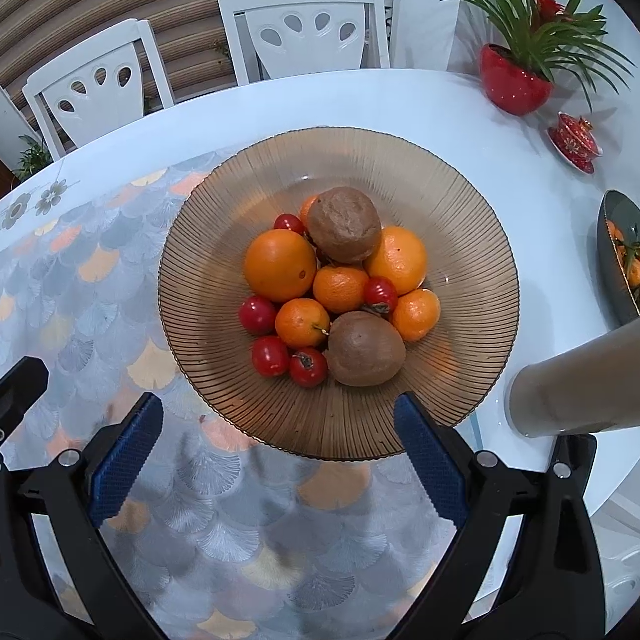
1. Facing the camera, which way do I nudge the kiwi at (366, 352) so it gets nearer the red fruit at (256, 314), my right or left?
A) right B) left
A)
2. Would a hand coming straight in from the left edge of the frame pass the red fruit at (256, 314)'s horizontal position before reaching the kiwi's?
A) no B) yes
B)
